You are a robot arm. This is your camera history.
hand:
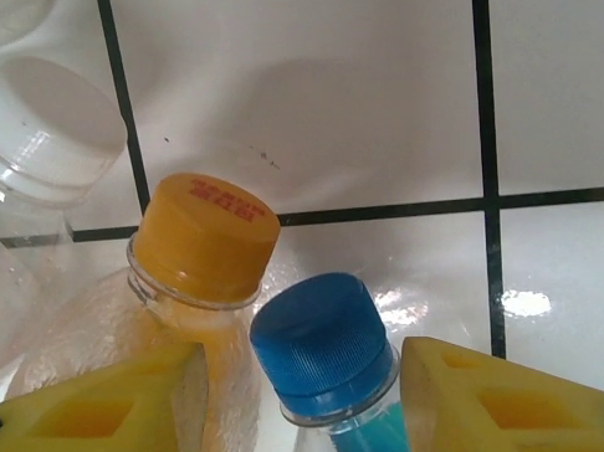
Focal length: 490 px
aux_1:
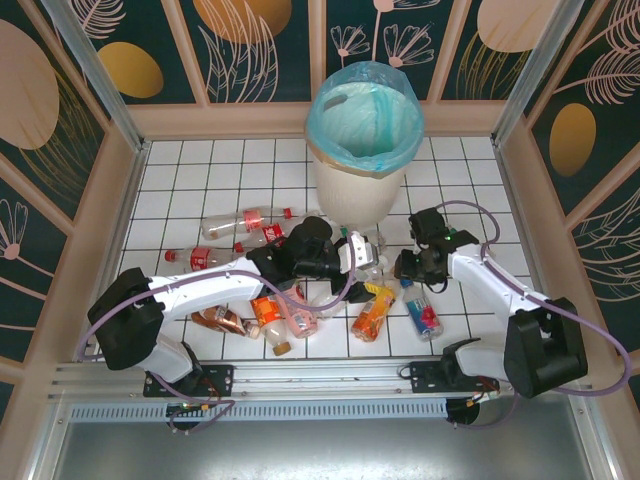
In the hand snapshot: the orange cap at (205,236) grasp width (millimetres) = 29
